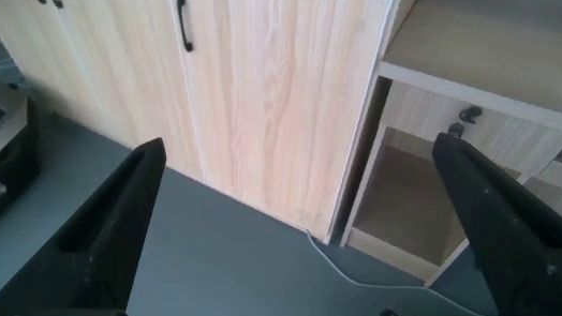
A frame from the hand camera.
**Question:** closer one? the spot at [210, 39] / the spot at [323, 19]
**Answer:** spot at [323, 19]

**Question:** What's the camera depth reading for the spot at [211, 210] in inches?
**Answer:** 47.6

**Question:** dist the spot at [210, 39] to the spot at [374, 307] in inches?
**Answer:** 33.7

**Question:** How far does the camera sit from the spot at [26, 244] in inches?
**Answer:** 42.9

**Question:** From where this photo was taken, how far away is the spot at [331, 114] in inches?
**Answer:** 29.8

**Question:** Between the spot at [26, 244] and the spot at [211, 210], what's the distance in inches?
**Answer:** 23.6

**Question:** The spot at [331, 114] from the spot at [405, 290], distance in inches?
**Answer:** 25.2

